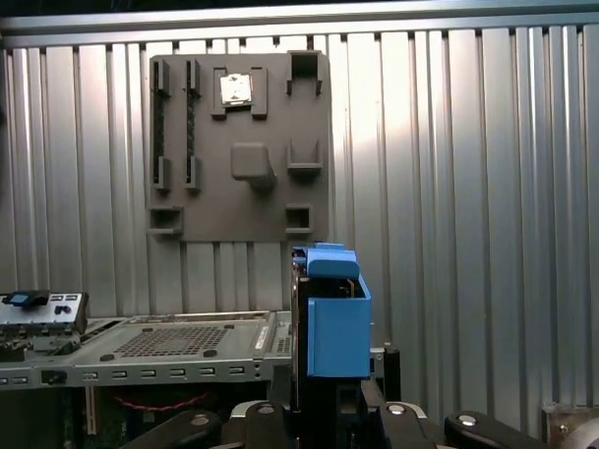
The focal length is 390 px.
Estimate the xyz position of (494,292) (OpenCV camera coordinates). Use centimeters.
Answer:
(23.1, 8.1, 45.8)

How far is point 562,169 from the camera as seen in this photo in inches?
18.18

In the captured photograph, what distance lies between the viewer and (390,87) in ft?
1.52

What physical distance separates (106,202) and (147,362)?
24.4 cm

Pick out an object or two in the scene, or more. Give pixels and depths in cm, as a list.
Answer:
- case wall (161, 346): 32.5 cm
- grey fixture plate (239, 151): 31.4 cm

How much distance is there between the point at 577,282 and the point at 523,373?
127 mm

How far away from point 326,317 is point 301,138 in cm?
36.2

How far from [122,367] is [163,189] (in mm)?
215

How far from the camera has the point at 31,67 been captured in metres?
0.46

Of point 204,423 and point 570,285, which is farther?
point 570,285

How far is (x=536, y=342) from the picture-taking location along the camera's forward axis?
0.46 metres

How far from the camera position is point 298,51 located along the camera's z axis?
419mm

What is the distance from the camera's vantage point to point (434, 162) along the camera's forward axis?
0.46 m

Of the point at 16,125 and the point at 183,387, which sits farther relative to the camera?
the point at 16,125

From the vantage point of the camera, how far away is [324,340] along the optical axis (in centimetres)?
11.4

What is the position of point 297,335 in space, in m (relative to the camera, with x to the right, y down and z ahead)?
(-0.001, 0.035, 0.120)

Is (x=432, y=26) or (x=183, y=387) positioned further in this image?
(x=432, y=26)

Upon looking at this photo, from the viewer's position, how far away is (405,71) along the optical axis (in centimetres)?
46.4
